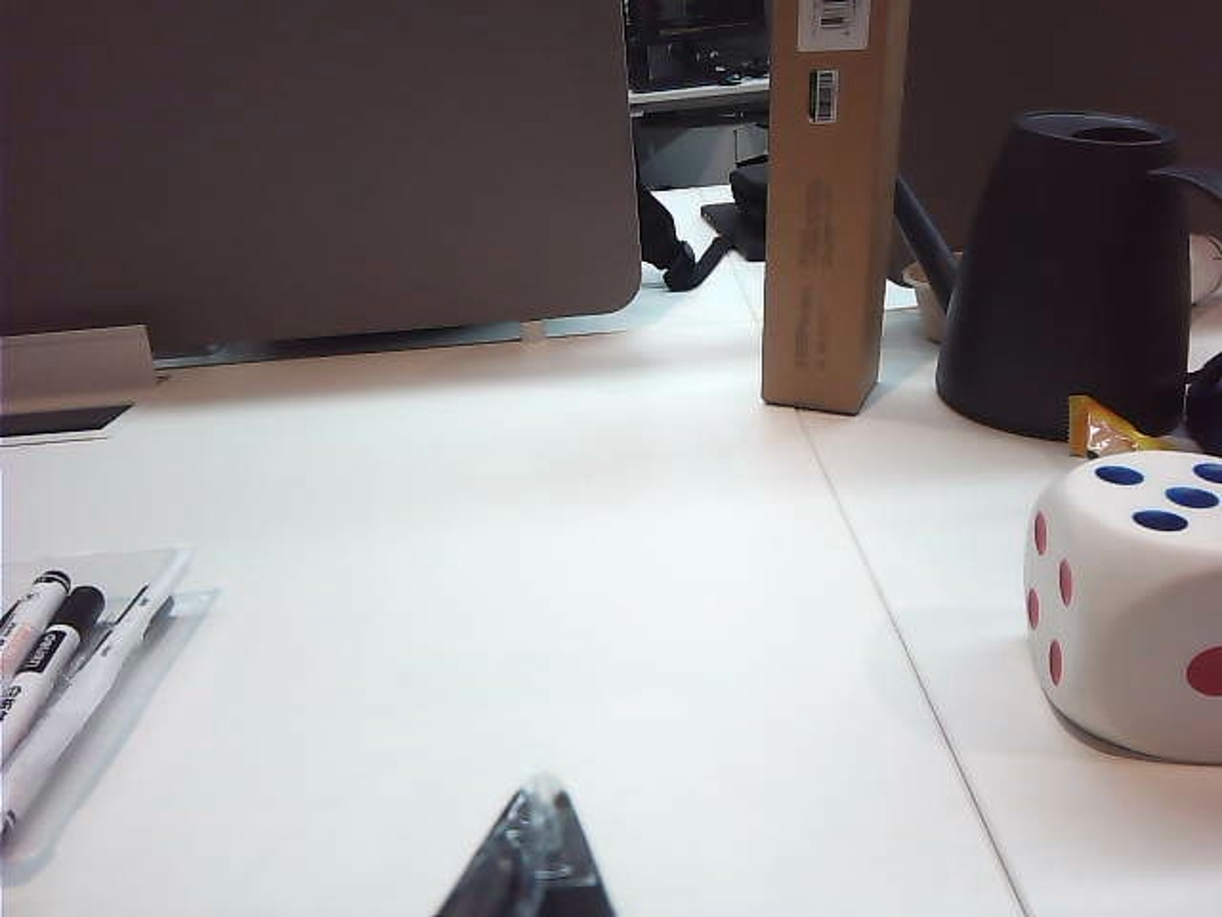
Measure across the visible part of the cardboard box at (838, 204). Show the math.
True span ≈ 7.6 cm
Edge pixels: (769, 203), (891, 206)
Span in pixels = √((891 − 769)² + (206 − 203)²) = 122 px
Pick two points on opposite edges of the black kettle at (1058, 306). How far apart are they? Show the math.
True span ≈ 18.9 cm
Edge pixels: (1058, 113), (1058, 438)
Span in pixels = 438 − 113 = 325 px
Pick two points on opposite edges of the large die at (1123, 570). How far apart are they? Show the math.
True span ≈ 10.2 cm
Edge pixels: (1123, 457), (1123, 746)
Span in pixels = 746 − 457 = 289 px
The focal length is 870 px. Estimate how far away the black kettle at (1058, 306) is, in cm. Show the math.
Distance = focal length × true span ÷ span in pixels = 870 × 18.9 ÷ 325 = 50.6 cm
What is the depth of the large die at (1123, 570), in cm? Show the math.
Distance = focal length × true span ÷ span in pixels = 870 × 10.2 ÷ 289 = 30.7 cm
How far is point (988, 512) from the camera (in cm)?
45.3
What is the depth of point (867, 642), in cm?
36.6
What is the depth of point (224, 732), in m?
0.350
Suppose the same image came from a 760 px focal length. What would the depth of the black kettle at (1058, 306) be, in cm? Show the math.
Distance = focal length × true span ÷ span in pixels = 760 × 18.9 ÷ 325 = 44.2 cm
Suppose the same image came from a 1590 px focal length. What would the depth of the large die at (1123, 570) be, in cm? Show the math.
Distance = focal length × true span ÷ span in pixels = 1590 × 10.2 ÷ 289 = 56.1 cm
